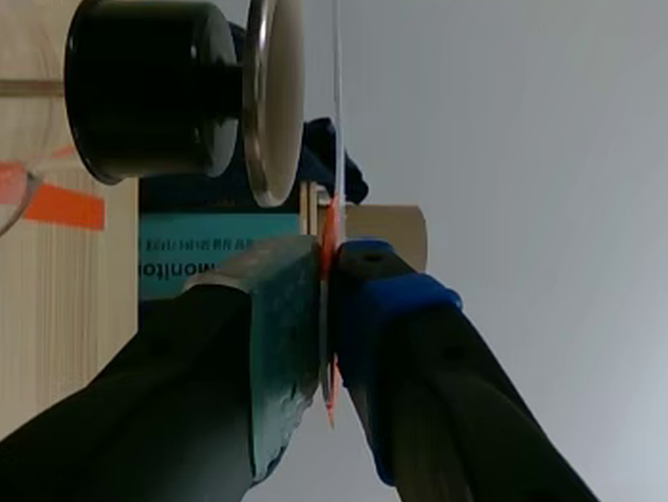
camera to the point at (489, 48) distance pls 99.7 centimetres
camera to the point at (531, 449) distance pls 7.2 centimetres
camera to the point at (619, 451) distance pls 162.8 centimetres
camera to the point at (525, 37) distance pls 98.2 centimetres
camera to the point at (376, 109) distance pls 107.4 centimetres
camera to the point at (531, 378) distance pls 147.0 centimetres
